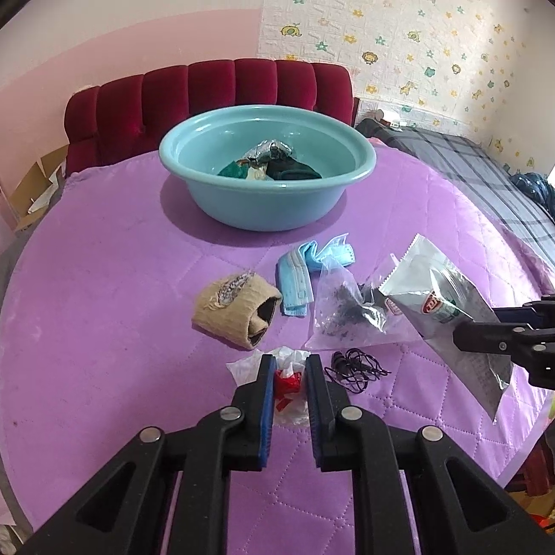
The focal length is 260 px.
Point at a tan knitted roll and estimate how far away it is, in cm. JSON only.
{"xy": [235, 311], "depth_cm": 19.8}
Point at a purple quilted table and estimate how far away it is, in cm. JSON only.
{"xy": [101, 363], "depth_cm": 19.6}
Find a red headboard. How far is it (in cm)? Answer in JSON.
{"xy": [208, 98], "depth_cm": 76.4}
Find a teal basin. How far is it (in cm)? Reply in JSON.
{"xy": [267, 206], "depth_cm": 24.9}
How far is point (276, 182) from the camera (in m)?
0.211
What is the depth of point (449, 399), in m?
0.214
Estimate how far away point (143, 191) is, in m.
0.332
